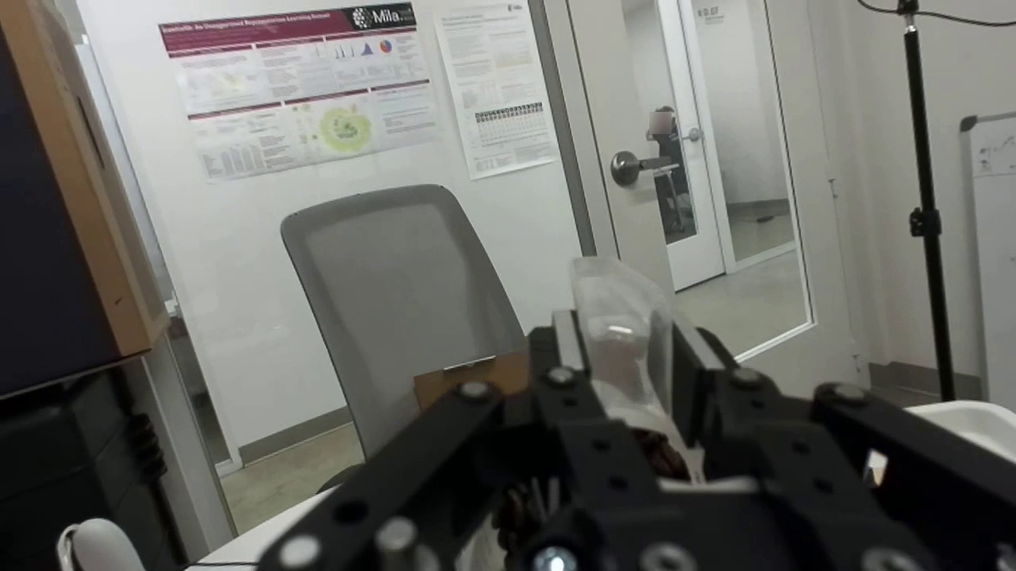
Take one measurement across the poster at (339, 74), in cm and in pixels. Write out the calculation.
True size ≈ 81.6 cm
Endpoints: (184, 104), (424, 59)
Size in pixels = √((424 − 184)² + (104 − 59)²) = 244 px
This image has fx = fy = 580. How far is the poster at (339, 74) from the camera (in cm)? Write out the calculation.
Distance = focal length × true size ÷ size in pixels = 580 × 81.6 ÷ 244 = 194.0 cm
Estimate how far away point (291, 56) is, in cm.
196.9
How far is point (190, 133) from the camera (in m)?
1.865
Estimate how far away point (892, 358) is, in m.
2.017
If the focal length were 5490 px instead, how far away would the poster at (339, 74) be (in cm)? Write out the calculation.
Distance = focal length × true size ÷ size in pixels = 5490 × 81.6 ÷ 244 = 1836.0 cm
